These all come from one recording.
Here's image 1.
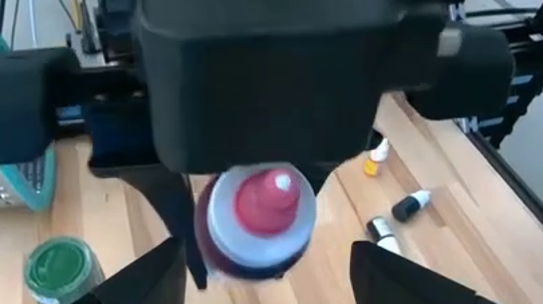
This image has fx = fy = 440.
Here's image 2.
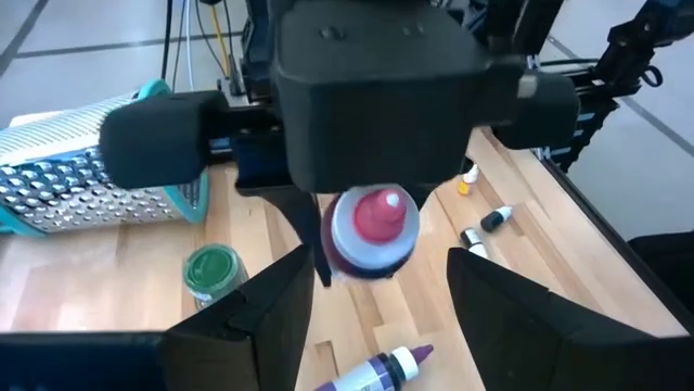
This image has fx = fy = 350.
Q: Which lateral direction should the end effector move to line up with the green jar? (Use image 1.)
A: left
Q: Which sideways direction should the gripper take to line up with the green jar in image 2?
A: left
